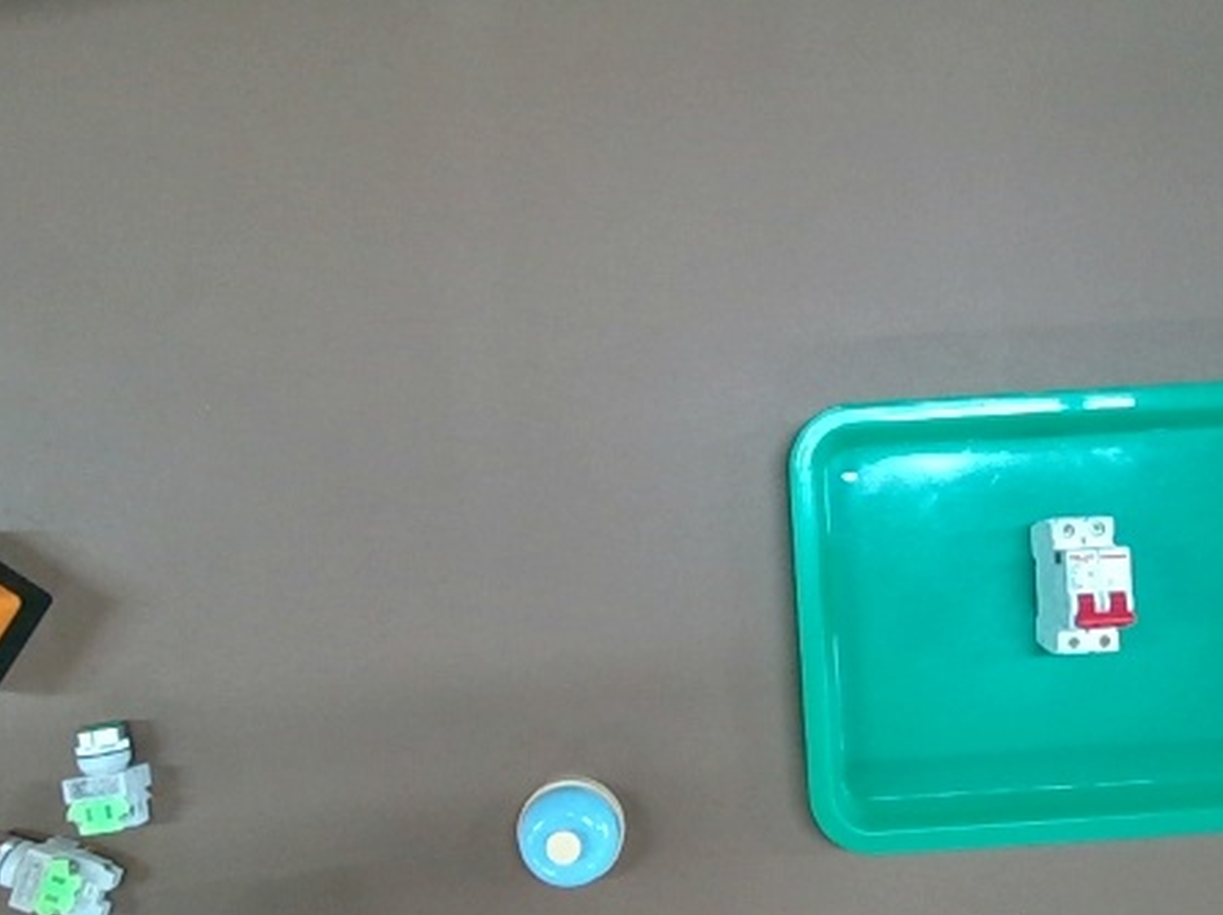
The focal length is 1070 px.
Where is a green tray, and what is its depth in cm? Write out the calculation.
Location: (955, 737)
Edges: (1068, 394), (1096, 835)
Apparent size = sqrt((1096 - 1068)**2 + (835 - 394)**2) = 442 px
Actual size ~ 26.1 cm
Distance = focal length * actual size / apparent size = 1070 * 26.1 / 442 = 63.2 cm
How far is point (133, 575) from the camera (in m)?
0.65
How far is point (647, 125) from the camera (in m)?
0.64
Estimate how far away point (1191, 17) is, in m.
0.64
